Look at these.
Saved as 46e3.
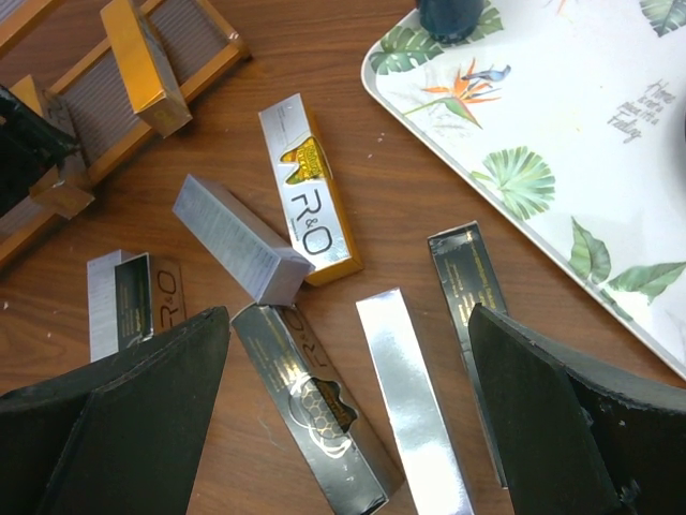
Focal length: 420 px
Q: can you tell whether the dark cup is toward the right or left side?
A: Right
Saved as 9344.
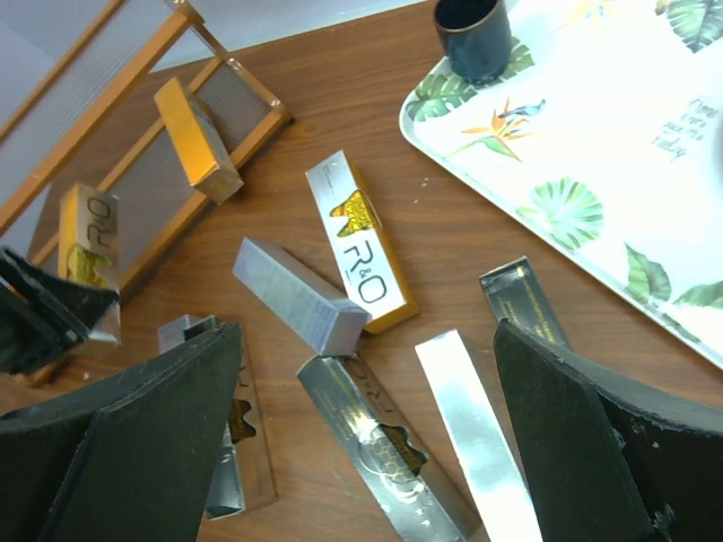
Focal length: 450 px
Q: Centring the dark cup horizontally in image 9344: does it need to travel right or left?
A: Left
